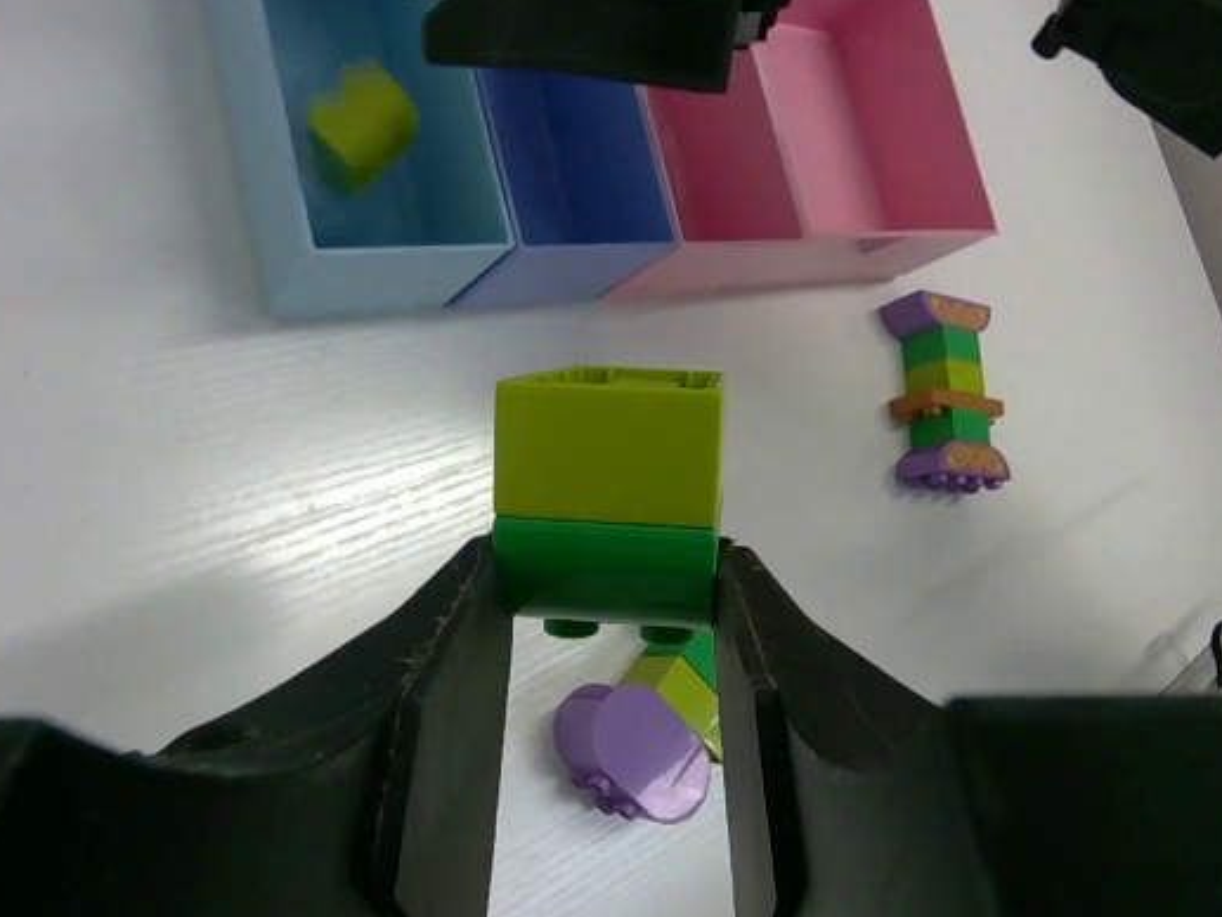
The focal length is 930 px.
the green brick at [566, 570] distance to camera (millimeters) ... 133
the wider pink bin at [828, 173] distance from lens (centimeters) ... 54.5
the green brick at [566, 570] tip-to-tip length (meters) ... 0.031
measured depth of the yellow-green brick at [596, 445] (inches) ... 5.0
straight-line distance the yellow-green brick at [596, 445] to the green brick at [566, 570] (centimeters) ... 1.9
